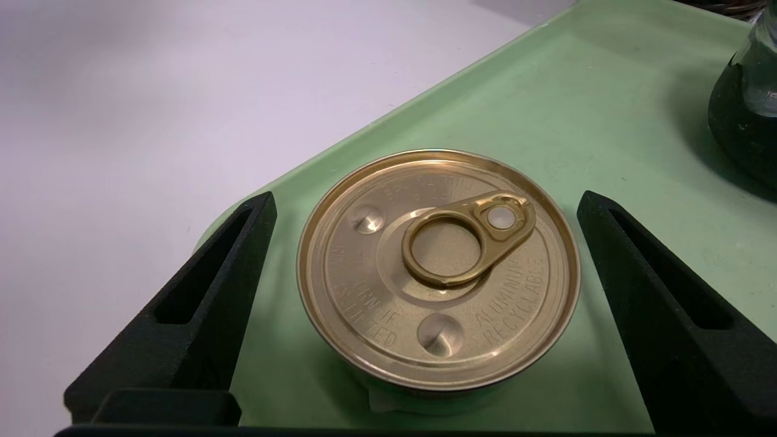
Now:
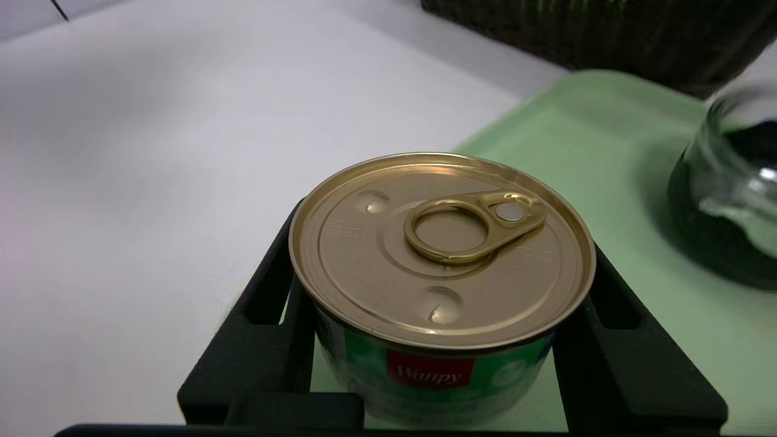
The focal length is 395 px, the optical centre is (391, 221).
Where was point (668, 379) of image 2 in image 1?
on the gripper
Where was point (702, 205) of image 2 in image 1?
[760, 111]
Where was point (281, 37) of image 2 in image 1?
out of view
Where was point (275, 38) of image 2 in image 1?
out of view
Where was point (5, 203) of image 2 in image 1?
out of view
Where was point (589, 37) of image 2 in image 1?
out of view
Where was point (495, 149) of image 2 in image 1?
[503, 74]
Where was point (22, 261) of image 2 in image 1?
out of view
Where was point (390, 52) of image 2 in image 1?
out of view
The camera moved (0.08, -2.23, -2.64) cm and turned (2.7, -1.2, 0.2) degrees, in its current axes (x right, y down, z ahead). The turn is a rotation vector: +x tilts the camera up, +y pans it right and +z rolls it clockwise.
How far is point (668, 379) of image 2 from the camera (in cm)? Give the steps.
Match in image 1: it moves with the camera, so can't triangulate
Depth by eye ≈ 6.7 cm
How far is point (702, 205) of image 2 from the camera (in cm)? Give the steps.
Match in image 1: (760, 111)
Lens distortion: small
Without the rotation = (760, 111) rotated by (-2.7, 1.2, -0.2) degrees = (771, 128)
Disparity in y = 128 − 205 = -77 px
Pixels from centre = 128 − 221 = -93 px
Depth = (focal length × move down − pixels from centre × move ahead) ÷ disparity = (395 × (-2.23) − (-93) × (-2.64)) ÷ (-77) = (-880.85 − 245.52) ÷ (-77) = -1126.37 ÷ (-77) = 14.6 cm
